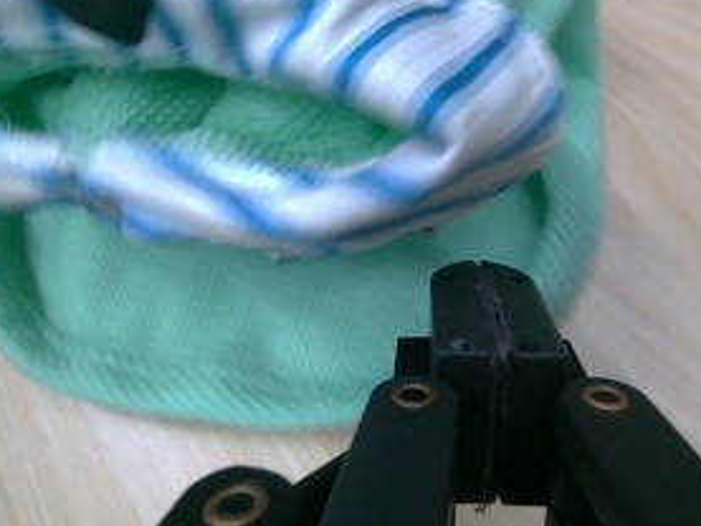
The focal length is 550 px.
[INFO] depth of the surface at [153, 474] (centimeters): 13.2
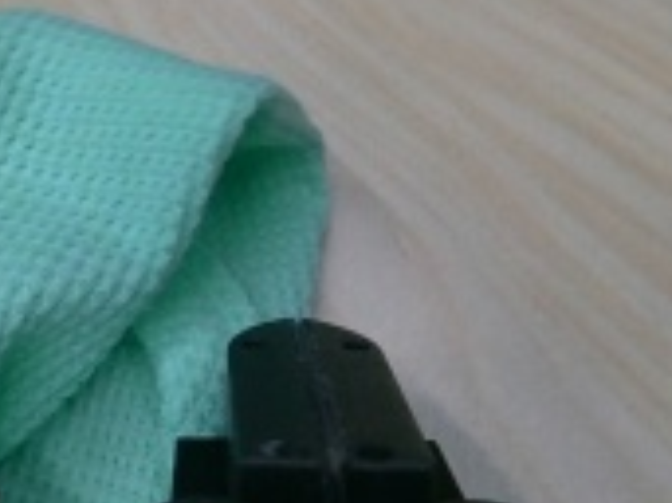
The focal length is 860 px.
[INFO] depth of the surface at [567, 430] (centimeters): 11.6
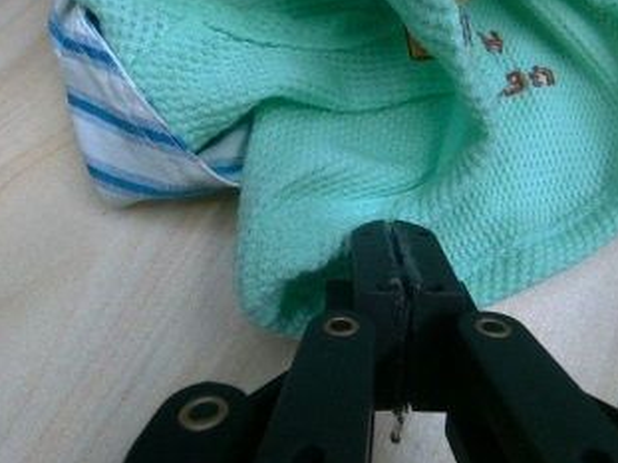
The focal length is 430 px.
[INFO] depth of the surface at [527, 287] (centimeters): 9.5
